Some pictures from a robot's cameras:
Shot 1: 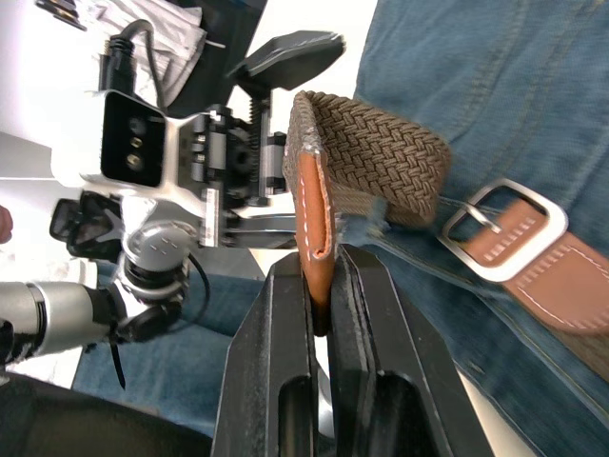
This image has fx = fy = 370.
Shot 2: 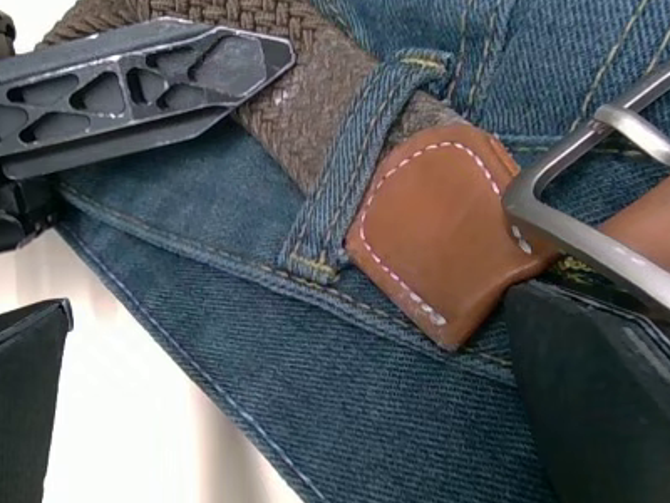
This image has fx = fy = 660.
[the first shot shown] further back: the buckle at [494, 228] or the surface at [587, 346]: the buckle at [494, 228]
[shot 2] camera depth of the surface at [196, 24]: 13.5 cm
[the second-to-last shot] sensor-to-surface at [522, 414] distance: 15.2 cm
